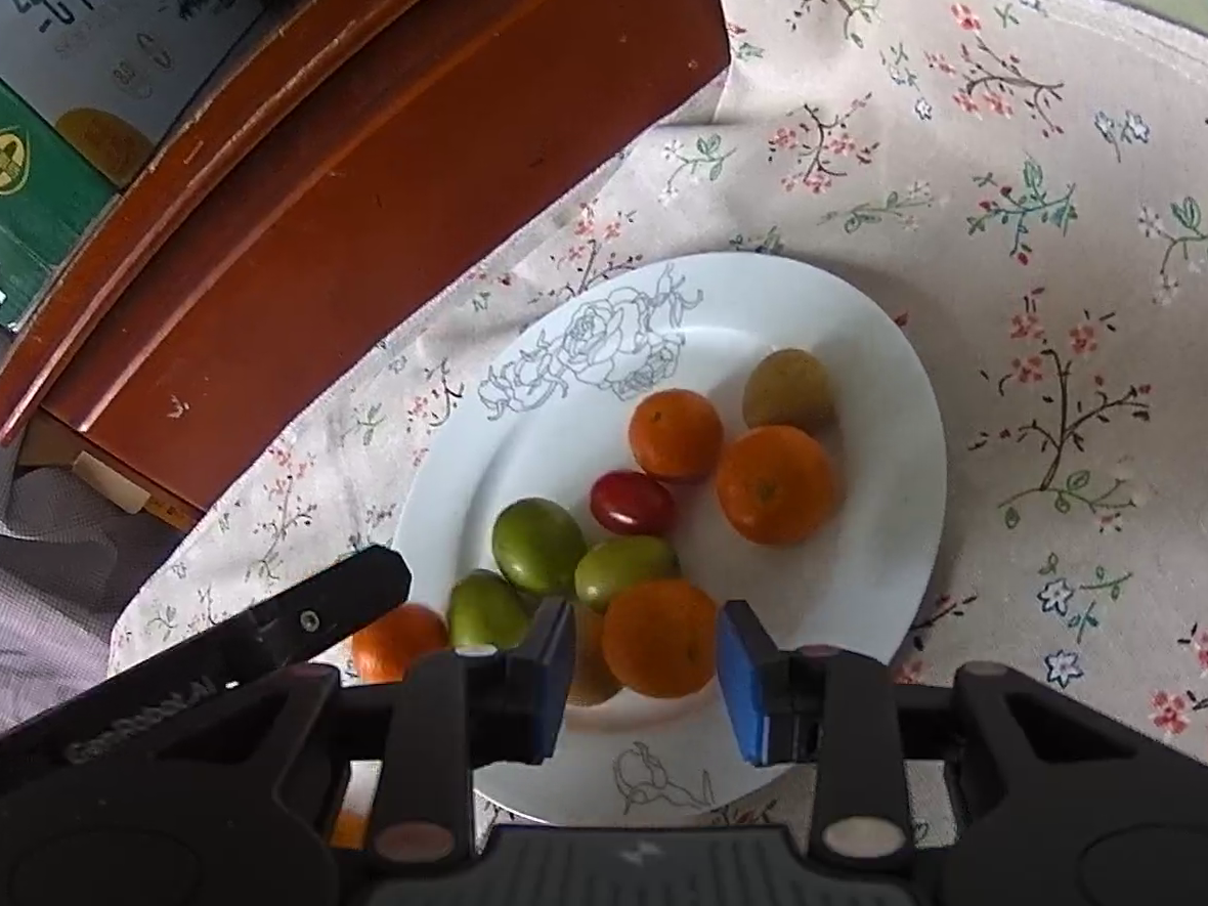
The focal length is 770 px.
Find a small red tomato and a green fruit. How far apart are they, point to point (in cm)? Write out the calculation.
Small red tomato: at (628, 501), depth ≈ 23.1 cm
Green fruit: at (536, 543), depth ≈ 23.4 cm
Difference across the image ≈ 3.1 cm
Depth difference = 23.4 − 23.1 = 0.3 cm
Distance = √(difference across the image² + depth difference²) = √(3.1² + 0.3²) = 3.1 cm
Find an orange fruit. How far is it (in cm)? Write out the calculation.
Location: (656, 626)
Opposite edges: (659, 579), (659, 697)
Size in pixels = 697 − 579 = 118 px
Actual size ≈ 3.1 cm
Depth = focal length × actual size ÷ size in pixels = 770 × 3.1 ÷ 118 = 20.2 cm
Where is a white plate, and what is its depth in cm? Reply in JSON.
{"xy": [543, 427], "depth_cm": 29.2}
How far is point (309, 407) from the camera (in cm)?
38.2
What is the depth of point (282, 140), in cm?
28.4
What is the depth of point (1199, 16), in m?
0.115
